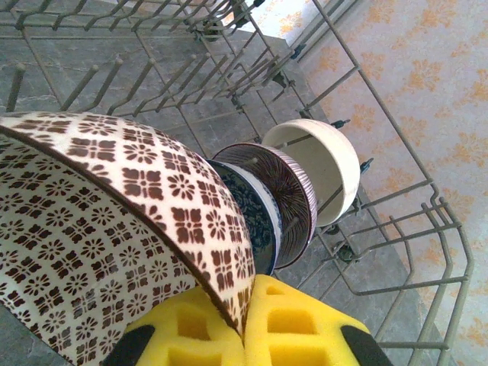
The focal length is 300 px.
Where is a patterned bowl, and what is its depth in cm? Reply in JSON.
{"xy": [278, 171], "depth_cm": 22.8}
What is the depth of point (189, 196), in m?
0.068
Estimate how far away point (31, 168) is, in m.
0.110
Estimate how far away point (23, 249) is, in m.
0.125
